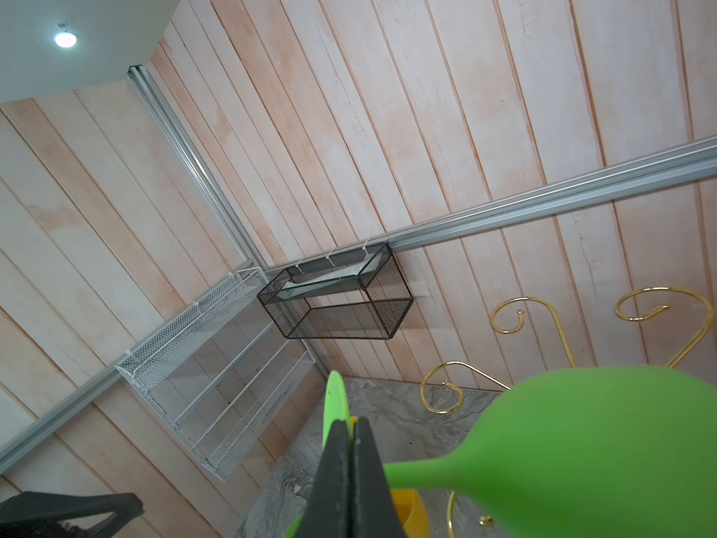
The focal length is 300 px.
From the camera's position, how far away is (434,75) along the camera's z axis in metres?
0.441

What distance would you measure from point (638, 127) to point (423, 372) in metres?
0.601

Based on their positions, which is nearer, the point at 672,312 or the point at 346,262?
the point at 672,312

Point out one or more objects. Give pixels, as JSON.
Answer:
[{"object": "green wine glass", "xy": [614, 442]}]

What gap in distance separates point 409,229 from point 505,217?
0.531 ft

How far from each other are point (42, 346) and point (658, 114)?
994 mm

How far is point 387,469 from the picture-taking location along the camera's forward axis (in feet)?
0.239

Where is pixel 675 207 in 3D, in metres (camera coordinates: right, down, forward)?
(0.389, -0.071, 0.383)

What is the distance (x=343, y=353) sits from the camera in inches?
36.12

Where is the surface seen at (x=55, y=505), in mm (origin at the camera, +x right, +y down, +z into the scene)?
(-202, 147, 194)

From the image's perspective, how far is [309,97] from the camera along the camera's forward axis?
555 mm

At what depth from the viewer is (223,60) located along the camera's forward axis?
0.600m

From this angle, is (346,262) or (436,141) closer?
(436,141)

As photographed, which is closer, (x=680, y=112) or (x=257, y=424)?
(x=680, y=112)

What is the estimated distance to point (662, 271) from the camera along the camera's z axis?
0.423 meters

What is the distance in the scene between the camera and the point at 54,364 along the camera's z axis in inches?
21.61

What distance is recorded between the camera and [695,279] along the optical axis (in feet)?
1.342

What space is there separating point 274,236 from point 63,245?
16.84 inches
